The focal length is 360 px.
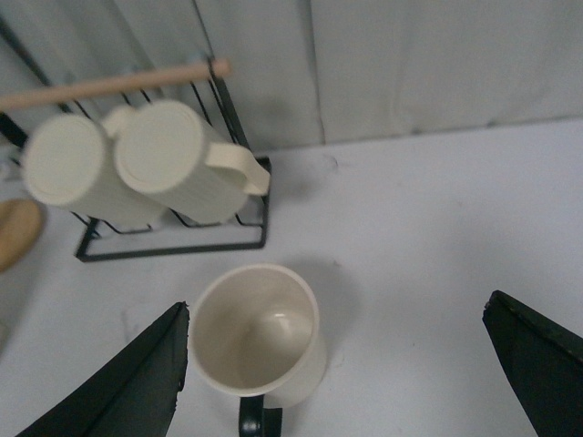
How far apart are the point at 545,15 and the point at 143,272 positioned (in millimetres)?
458

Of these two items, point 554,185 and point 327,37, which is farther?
point 554,185

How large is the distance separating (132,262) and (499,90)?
443mm

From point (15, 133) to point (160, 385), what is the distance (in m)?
0.37

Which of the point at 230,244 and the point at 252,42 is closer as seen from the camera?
the point at 252,42

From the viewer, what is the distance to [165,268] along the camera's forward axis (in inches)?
15.64

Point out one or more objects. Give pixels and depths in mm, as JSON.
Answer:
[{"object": "cup", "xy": [256, 334], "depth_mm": 333}]

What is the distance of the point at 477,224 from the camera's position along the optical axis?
14.19 inches

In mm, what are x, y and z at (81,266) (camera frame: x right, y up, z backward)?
(-246, -51, -420)

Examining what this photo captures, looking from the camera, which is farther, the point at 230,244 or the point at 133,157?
the point at 230,244

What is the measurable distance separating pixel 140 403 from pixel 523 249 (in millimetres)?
361

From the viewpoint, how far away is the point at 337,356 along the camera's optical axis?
1.012 ft

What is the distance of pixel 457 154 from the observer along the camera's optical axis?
0.42m

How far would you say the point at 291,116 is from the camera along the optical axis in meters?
0.42

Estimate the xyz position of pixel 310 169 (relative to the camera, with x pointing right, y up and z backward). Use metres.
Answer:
(0.022, 0.065, -0.447)

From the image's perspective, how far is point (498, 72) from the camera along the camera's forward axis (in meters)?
0.36

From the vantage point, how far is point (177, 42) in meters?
0.33

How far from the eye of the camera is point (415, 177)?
40.9 centimetres
